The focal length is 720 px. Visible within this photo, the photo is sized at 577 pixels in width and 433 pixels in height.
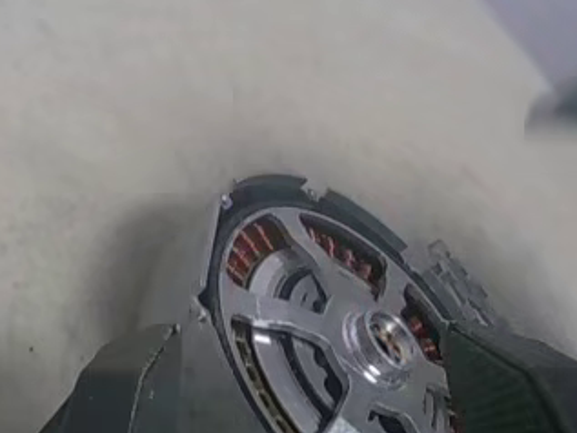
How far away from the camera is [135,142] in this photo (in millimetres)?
192

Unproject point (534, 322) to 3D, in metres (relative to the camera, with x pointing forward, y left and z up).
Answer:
(0.310, -0.104, -0.046)

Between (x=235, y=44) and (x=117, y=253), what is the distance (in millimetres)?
139

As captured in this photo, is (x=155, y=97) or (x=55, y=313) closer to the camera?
(x=55, y=313)

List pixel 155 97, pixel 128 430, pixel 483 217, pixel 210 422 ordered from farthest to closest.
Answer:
pixel 483 217
pixel 155 97
pixel 210 422
pixel 128 430

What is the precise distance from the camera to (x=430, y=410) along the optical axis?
0.519ft

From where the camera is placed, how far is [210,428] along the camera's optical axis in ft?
0.421

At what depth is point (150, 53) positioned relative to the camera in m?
0.228

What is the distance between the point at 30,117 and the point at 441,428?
11.9 cm

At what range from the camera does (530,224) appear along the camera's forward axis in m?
0.386

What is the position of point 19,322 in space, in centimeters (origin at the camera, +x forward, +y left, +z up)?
(13.1, 5.1, -2.0)

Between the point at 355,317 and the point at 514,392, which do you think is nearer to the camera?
the point at 514,392

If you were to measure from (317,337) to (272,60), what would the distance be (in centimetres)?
16.6

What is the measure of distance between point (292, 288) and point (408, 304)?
0.039 m

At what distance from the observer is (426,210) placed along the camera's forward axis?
30.3 centimetres

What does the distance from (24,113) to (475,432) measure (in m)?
0.127

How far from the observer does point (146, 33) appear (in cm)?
23.4

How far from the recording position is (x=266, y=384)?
13.3 centimetres

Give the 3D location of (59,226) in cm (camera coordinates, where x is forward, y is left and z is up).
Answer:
(15.3, 5.0, -0.2)

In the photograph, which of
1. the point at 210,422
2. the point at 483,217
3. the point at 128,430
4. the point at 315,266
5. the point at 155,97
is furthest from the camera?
the point at 483,217

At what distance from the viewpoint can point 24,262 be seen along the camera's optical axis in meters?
0.141

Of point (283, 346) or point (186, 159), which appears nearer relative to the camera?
point (283, 346)

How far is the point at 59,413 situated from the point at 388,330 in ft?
0.348
